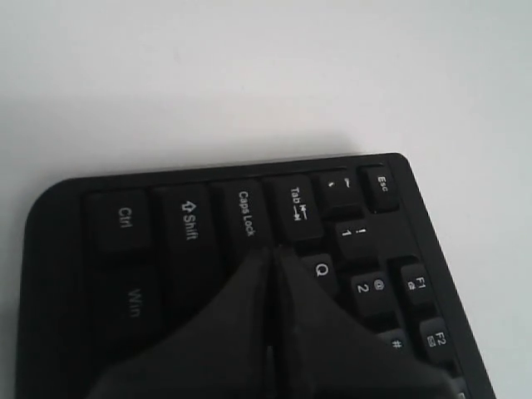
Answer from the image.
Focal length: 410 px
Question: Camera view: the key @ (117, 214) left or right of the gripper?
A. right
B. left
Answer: B.

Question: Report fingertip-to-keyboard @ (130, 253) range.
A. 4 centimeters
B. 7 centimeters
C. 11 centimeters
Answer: A.

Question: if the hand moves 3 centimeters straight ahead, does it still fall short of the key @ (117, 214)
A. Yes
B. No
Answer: B.

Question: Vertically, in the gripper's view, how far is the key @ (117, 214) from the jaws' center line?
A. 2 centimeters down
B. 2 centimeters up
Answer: B.

